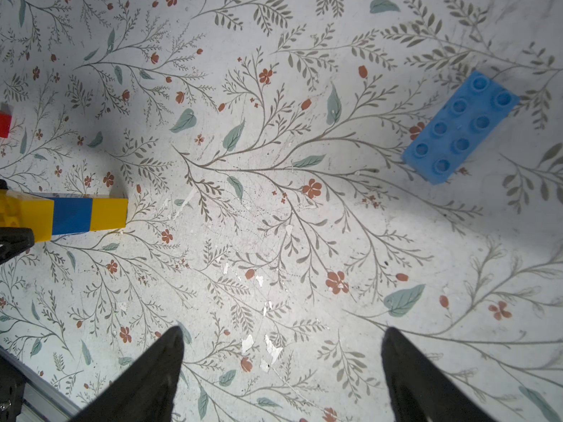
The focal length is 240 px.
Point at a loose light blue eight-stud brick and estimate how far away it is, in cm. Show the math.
Location: (460, 127)
Edge pixels: (440, 110), (478, 144)
Size in the image = sqrt((478 - 440)^2 + (144 - 110)^2) = 51 px
True size ≈ 3.1 cm
Distance from the camera = focal length * true size / size in the image = 240 * 3.1 / 51 = 14.6 cm
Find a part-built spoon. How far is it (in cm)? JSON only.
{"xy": [71, 216], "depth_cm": 21.9}
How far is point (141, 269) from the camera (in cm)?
26.8
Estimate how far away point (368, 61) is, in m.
0.19
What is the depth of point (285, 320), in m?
0.21
